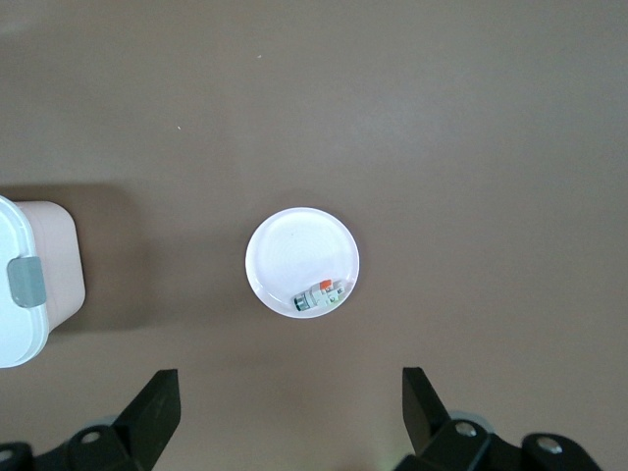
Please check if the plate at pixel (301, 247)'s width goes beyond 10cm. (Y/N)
Y
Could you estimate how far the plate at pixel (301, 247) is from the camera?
62.6cm
